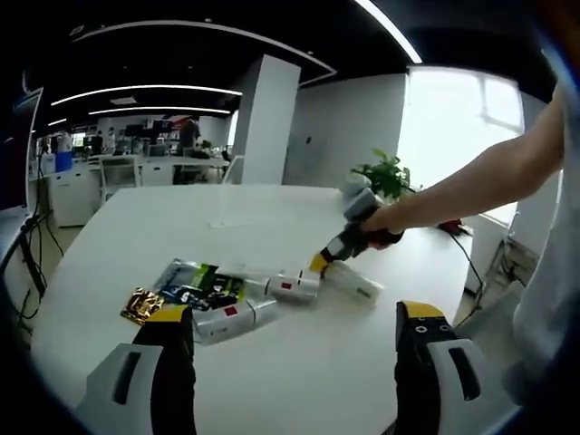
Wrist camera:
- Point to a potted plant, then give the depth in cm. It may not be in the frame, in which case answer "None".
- column 385, row 177, 92 centimeters
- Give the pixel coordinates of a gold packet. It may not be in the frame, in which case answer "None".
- column 143, row 304
